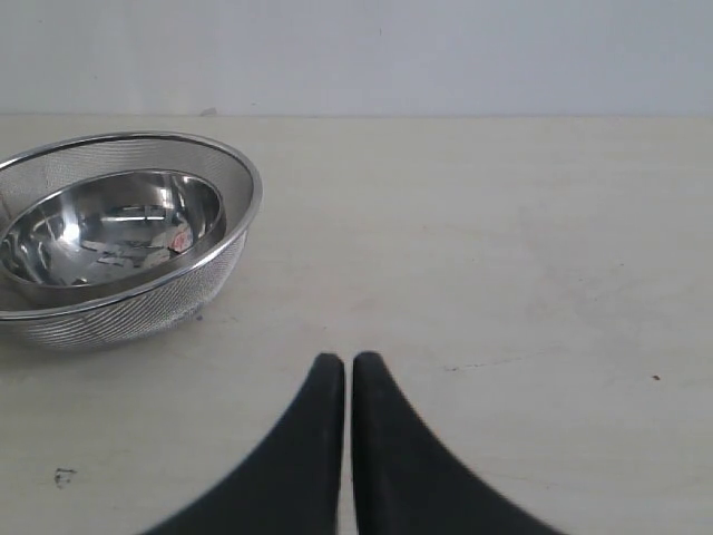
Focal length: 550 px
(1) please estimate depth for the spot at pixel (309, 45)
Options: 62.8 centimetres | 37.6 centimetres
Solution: 62.8 centimetres
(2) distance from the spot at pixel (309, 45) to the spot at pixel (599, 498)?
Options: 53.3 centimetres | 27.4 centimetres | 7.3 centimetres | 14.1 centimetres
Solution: 53.3 centimetres
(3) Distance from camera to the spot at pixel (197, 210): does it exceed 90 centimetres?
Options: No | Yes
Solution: No
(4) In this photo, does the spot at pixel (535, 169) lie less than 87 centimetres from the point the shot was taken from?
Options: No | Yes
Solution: Yes
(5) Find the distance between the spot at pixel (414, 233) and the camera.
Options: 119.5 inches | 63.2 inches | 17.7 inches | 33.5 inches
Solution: 17.7 inches
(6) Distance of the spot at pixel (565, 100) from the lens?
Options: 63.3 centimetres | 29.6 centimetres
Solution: 63.3 centimetres
